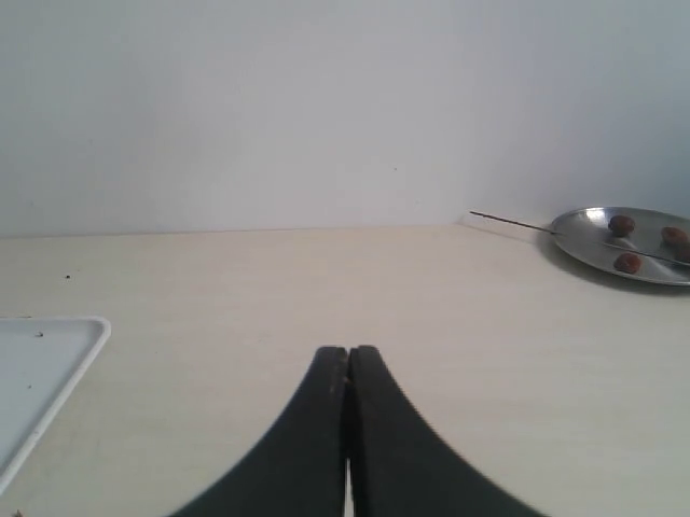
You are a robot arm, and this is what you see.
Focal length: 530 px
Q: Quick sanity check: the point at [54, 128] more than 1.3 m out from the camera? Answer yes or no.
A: No
